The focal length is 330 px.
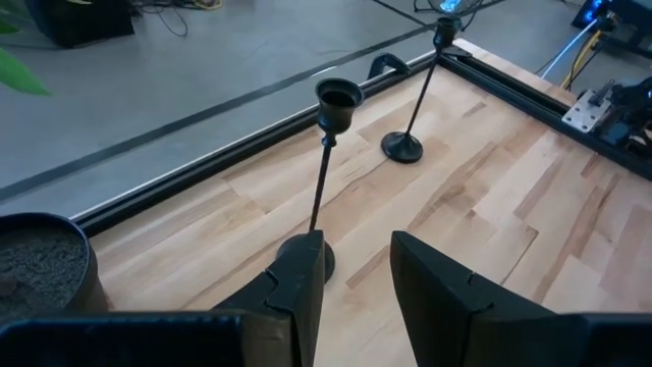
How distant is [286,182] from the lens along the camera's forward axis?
1.523ft

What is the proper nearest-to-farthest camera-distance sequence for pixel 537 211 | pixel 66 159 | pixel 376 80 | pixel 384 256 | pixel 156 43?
pixel 384 256, pixel 537 211, pixel 376 80, pixel 66 159, pixel 156 43

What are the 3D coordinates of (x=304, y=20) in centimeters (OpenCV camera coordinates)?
(-20.0, -138.3, 269.7)

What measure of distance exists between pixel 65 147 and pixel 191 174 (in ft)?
5.081

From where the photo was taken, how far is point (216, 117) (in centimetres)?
181.7

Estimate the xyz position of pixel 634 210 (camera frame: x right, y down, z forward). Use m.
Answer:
(0.487, 0.033, 0.521)

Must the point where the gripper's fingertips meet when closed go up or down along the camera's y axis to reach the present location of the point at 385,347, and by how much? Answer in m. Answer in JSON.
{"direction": "down", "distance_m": 0.143}

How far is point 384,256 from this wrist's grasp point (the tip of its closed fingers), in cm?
31.1

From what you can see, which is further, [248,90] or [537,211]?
[248,90]

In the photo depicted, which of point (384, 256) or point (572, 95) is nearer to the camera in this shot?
point (384, 256)

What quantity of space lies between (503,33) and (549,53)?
0.426 meters

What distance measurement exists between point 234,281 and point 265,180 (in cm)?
15.2

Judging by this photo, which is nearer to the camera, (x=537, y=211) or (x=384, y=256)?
(x=384, y=256)

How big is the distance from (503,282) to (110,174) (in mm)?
1619

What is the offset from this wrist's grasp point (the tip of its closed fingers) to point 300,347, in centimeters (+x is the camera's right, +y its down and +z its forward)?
(-1.6, 1.3, -4.4)

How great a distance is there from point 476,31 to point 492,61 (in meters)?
2.541

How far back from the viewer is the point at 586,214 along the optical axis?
0.500m

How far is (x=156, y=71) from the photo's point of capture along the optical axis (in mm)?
2011

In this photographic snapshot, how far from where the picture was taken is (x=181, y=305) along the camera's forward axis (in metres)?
0.338

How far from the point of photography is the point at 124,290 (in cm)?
34.0

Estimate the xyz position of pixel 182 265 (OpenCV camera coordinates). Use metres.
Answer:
(-0.162, 0.085, 0.366)

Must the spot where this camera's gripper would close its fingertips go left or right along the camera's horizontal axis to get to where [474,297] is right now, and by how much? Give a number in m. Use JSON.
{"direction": "right", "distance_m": 0.018}

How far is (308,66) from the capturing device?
7.441 feet

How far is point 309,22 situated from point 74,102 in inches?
69.81

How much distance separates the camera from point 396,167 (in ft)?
1.685

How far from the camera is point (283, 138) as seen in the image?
51.9 cm

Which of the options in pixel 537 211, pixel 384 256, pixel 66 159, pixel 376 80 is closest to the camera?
pixel 384 256
